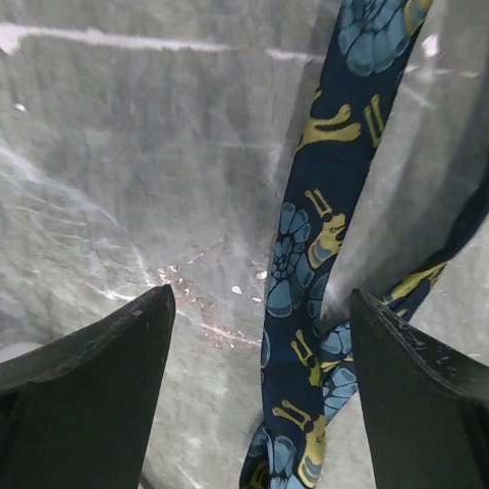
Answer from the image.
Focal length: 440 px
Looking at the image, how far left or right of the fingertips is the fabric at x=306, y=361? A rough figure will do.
right 2 centimetres
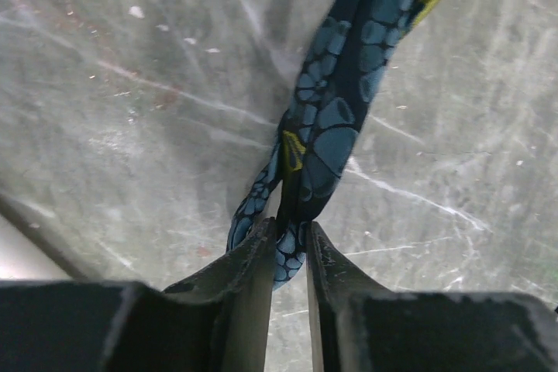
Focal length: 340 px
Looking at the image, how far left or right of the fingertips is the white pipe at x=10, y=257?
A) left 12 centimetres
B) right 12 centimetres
A) left 12 centimetres
